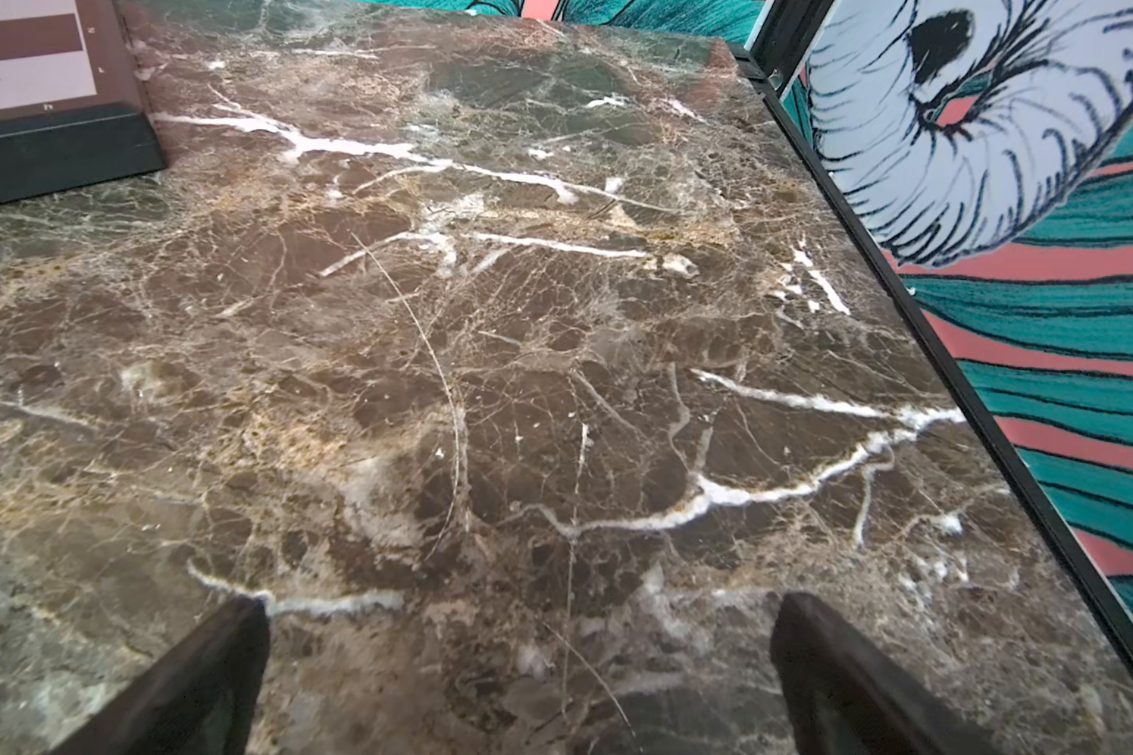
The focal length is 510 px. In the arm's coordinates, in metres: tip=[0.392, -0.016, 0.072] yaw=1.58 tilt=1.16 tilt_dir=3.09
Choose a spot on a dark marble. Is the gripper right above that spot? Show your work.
Dark marble: pixel (476, 370)
Where the gripper would land: (483, 673)
Error right in the image: about -0.008 m
Error up in the image: about 0.091 m
Image right, in the arm's axes = (cos(yaw), sin(yaw)) = (cos(1.58), sin(1.58)) = (-0.009, 1.000)
Image up, in the arm's axes = (-sin(yaw), cos(yaw)) = (-1.000, -0.009)
Move = error right * image right + error up * image up = -0.008 * (-0.009, 1.000) + 0.091 * (-1.000, -0.009) = (-0.091, -0.009) m
Goal = tip + move = (0.392, -0.016) + (-0.091, -0.009) = (0.301, -0.025) m
Distance to move = sqrt((-0.091)^2 + (-0.009)^2) = 0.091 m
Lined up (within 0.02 m)? 0.091 >= 0.02, so no
